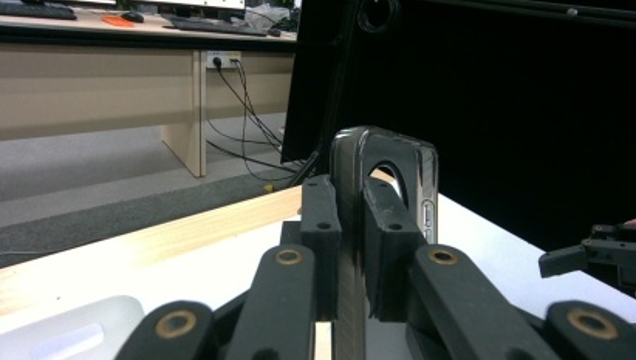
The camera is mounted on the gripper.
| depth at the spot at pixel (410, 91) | 4 feet |
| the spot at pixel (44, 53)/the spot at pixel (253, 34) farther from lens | the spot at pixel (253, 34) |
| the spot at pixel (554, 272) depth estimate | 1 foot |
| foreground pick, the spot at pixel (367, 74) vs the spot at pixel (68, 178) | the spot at pixel (367, 74) |
